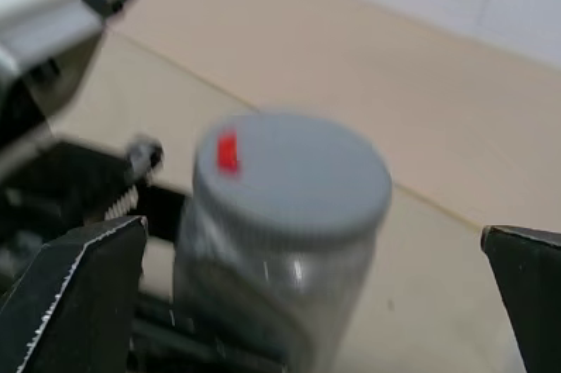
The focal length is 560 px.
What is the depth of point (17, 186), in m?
0.170
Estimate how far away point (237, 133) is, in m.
0.150
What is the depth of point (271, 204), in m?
0.132
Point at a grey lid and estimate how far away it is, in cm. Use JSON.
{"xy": [307, 182], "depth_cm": 14.0}
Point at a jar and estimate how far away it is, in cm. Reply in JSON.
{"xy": [286, 210], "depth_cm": 13.1}
